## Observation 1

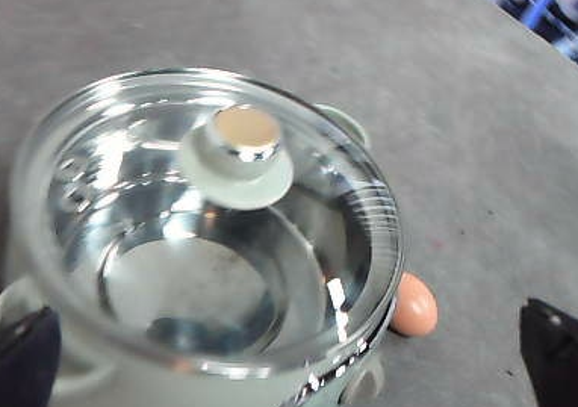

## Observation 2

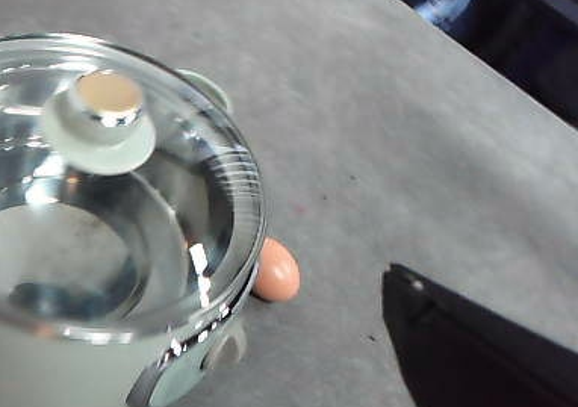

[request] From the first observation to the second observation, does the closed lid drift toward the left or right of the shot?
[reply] left
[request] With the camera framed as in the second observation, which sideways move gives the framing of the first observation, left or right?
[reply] left
